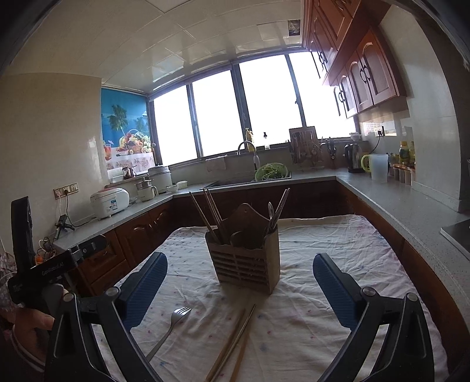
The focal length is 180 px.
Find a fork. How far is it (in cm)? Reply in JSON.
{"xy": [181, 312], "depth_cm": 32.0}
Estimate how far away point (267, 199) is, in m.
1.398
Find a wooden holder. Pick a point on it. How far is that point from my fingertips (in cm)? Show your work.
Where the fingertips would meet: at (240, 251), depth ≈ 12.9 cm
Wooden holder: at (248, 261), depth ≈ 35.2 cm
Forward = object depth - fingertip depth = 35.2 - 12.9 = 22.3 cm
Right of the fingertips ≈ 1.9 cm
Down from the fingertips ≈ 8.6 cm
Total distance = √(forward² + right² + down²) = √(22.3² + 1.9² + 8.6²) = 24.0 cm
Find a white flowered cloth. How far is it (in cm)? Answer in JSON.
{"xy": [297, 334], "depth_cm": 23.3}
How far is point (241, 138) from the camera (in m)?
2.075
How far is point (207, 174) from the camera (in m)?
2.075
